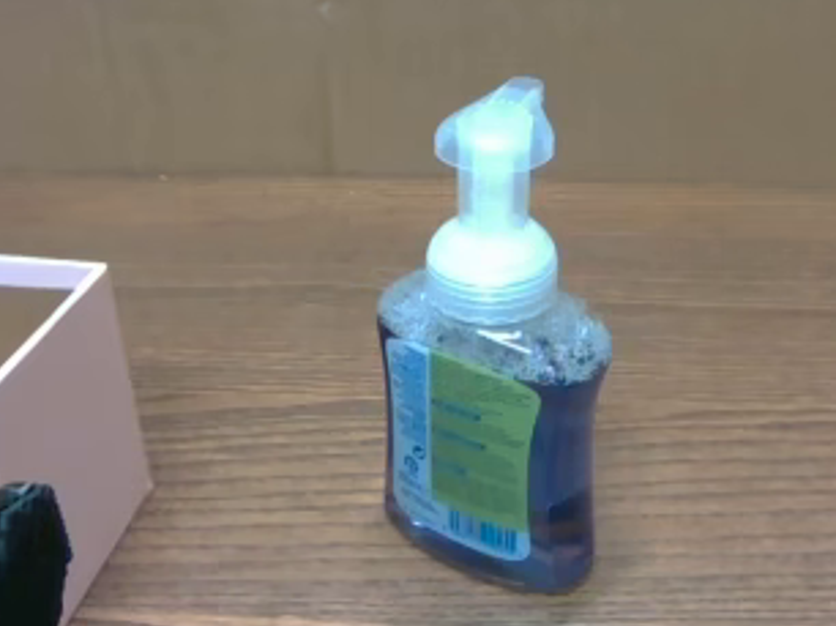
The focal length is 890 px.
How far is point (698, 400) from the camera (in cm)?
41.0
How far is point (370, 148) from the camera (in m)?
0.63
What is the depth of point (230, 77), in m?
0.61
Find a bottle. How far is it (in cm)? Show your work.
Location: (495, 343)
Opposite edges: (381, 341), (608, 331)
Span in the image = √((608 − 381)² + (341 − 331)²) = 227 px
True span ≈ 7.5 cm
Distance from the camera = focal length × true span / span in the image = 890 × 7.5 / 227 = 29.4 cm
